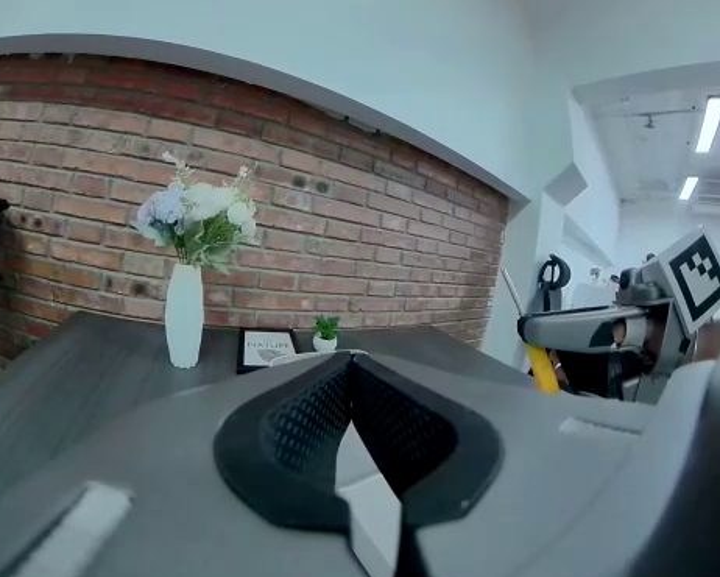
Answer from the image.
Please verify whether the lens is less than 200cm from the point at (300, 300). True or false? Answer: True
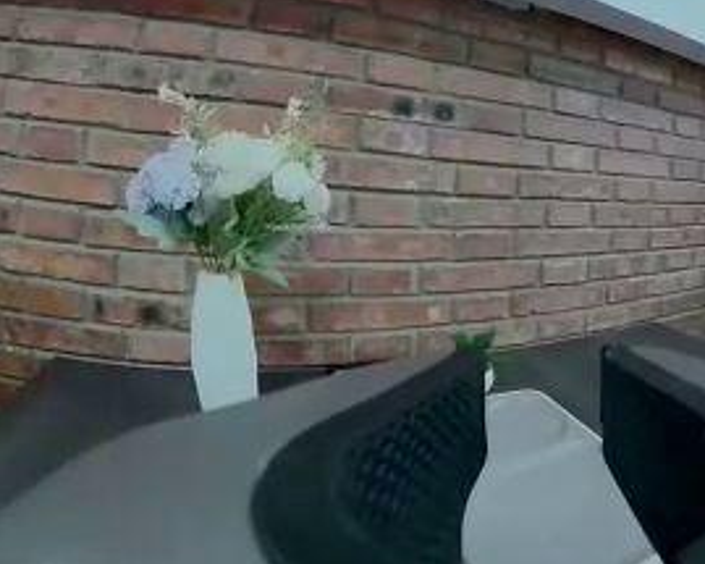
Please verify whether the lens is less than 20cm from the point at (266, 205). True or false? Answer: False
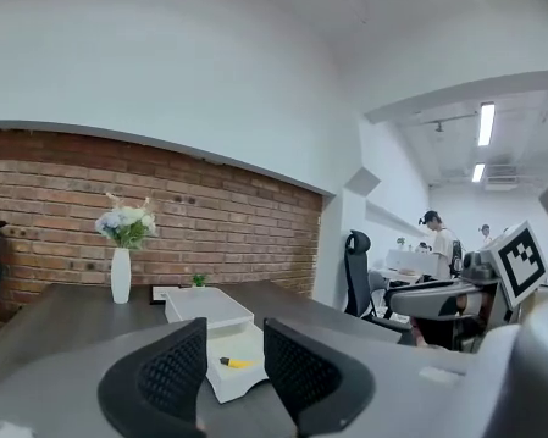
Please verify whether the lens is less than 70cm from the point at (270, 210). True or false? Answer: False
